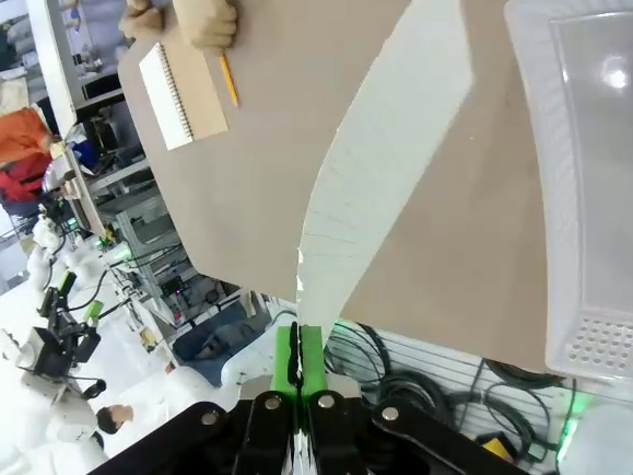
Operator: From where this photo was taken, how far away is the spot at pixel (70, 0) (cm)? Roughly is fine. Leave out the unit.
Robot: 306
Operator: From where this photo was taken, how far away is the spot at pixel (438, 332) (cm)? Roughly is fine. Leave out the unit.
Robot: 49
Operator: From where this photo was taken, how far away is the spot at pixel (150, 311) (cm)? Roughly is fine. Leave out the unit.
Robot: 246
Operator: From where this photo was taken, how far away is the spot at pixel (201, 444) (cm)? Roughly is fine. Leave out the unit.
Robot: 8
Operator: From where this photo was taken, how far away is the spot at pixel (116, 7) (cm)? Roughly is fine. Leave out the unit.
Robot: 265
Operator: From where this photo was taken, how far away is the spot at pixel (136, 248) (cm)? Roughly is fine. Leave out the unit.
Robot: 225
